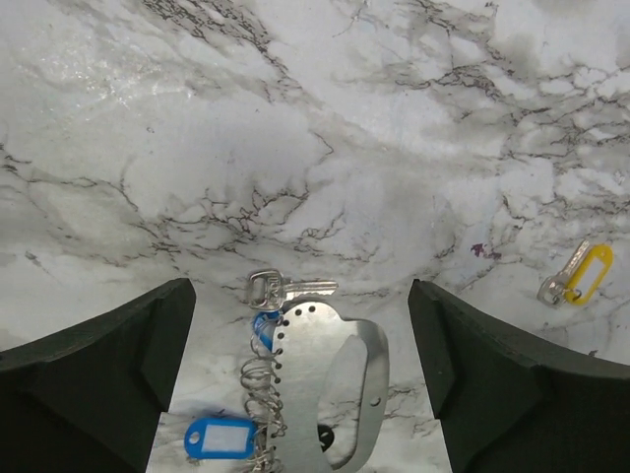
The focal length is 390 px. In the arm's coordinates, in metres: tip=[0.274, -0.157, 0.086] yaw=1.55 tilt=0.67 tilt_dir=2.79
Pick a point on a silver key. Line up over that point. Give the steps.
Silver key: pixel (270, 290)
Spot straight below the gripper: (274, 243)
Offset right in the image ~ -0.003 m
Offset up in the image ~ -0.028 m
Image right, in the arm's axes = (cos(yaw), sin(yaw)) = (cos(1.55), sin(1.55)) = (0.021, 1.000)
Image up, in the arm's axes = (-sin(yaw), cos(yaw)) = (-1.000, 0.021)
Move = offset right * image right + offset up * image up = -0.003 * (0.021, 1.000) + (-0.028) * (-1.000, 0.021) = (0.028, -0.004) m
Target = tip + move = (0.274, -0.157) + (0.028, -0.004) = (0.302, -0.161) m
Distance to move = sqrt(0.028**2 + (-0.004)**2) = 0.028 m
Lined up before the move (within 0.02 m)? 0.028 >= 0.02, so no
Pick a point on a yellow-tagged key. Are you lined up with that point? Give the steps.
Yellow-tagged key: pixel (587, 278)
Spot straight below the gripper: (274, 243)
Offset right in the image ~ 0.226 m
Offset up in the image ~ -0.040 m
Image right, in the arm's axes = (cos(yaw), sin(yaw)) = (cos(1.55), sin(1.55)) = (0.021, 1.000)
Image up, in the arm's axes = (-sin(yaw), cos(yaw)) = (-1.000, 0.021)
Move = offset right * image right + offset up * image up = 0.226 * (0.021, 1.000) + (-0.040) * (-1.000, 0.021) = (0.045, 0.225) m
Target = tip + move = (0.274, -0.157) + (0.045, 0.225) = (0.319, 0.068) m
Distance to move = sqrt(0.045**2 + 0.225**2) = 0.229 m
Lined up (within 0.02 m)? 0.229 >= 0.02, so no
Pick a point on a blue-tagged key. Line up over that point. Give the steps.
Blue-tagged key: pixel (213, 439)
Spot straight below the gripper: (274, 243)
Offset right in the image ~ -0.042 m
Offset up in the image ~ -0.114 m
Image right, in the arm's axes = (cos(yaw), sin(yaw)) = (cos(1.55), sin(1.55)) = (0.021, 1.000)
Image up, in the arm's axes = (-sin(yaw), cos(yaw)) = (-1.000, 0.021)
Move = offset right * image right + offset up * image up = -0.042 * (0.021, 1.000) + (-0.114) * (-1.000, 0.021) = (0.113, -0.044) m
Target = tip + move = (0.274, -0.157) + (0.113, -0.044) = (0.387, -0.201) m
Distance to move = sqrt(0.113**2 + (-0.044)**2) = 0.121 m
Lined up before the move (within 0.02 m)? 0.121 >= 0.02, so no
